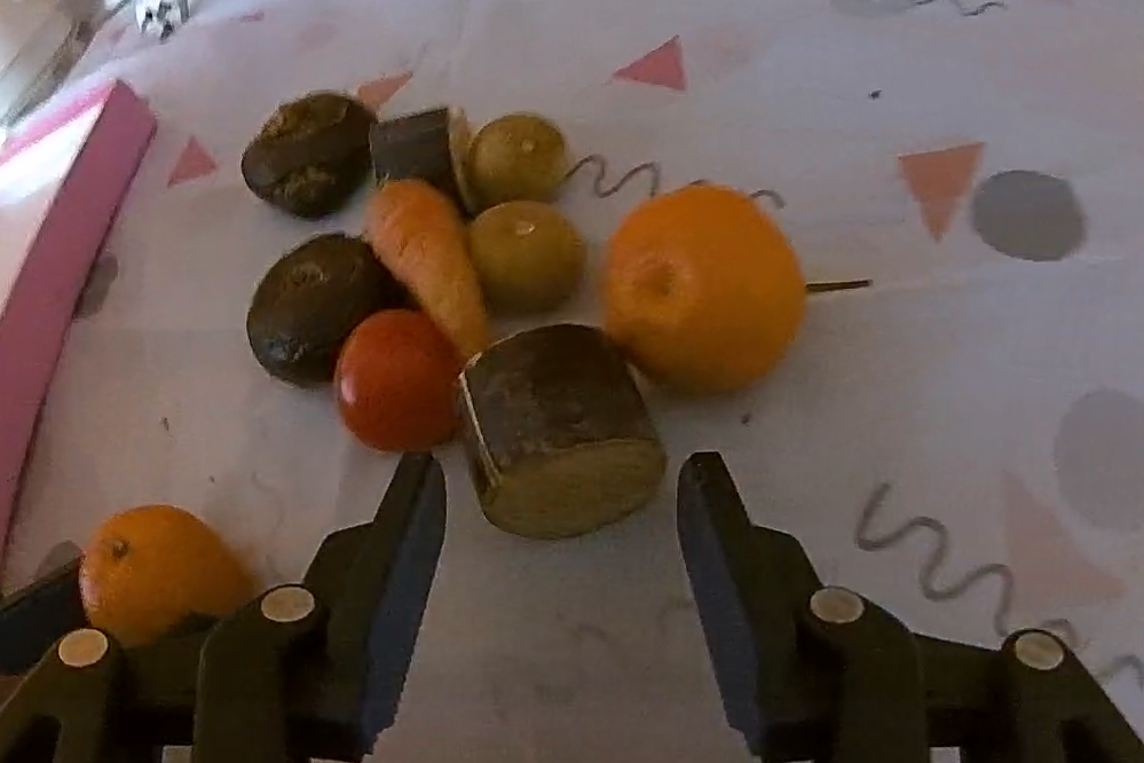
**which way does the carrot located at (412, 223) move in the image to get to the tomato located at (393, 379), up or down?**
Down.

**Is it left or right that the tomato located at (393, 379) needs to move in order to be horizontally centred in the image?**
Right.

